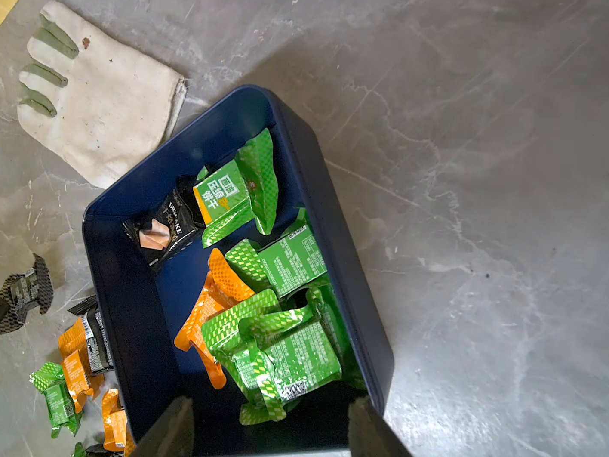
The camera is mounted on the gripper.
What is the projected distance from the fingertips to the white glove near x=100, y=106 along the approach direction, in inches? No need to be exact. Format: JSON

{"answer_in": 11}

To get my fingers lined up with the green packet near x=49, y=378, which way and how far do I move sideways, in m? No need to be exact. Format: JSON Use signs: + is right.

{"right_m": -0.26}

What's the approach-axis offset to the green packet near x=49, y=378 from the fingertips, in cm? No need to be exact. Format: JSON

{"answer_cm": 18}

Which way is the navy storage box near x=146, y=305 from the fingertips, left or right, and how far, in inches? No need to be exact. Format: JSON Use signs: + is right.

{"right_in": -4}

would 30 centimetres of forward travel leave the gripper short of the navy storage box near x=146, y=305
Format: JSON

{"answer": false}

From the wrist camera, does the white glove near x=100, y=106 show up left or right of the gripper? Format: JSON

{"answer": "left"}

